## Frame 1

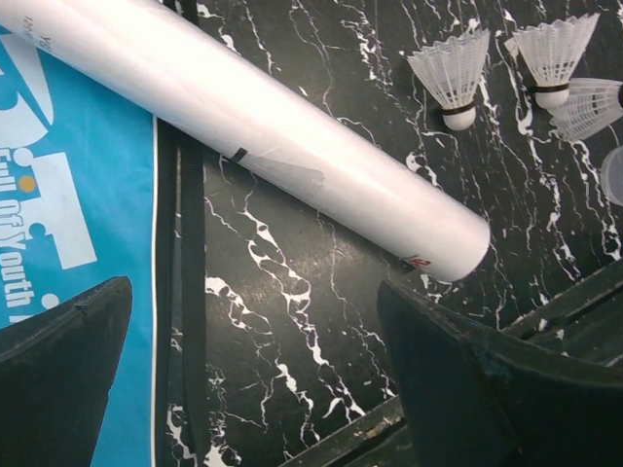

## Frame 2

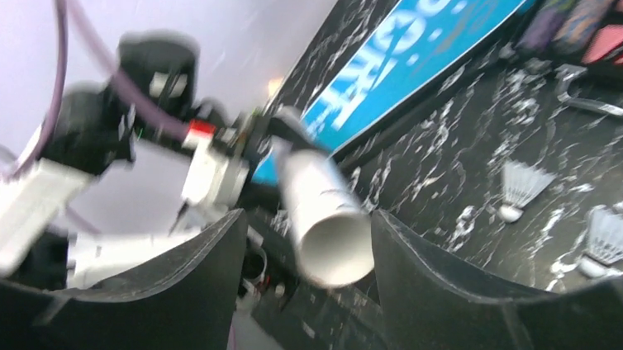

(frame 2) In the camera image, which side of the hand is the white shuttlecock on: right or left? Right.
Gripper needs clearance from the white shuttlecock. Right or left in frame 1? Left.
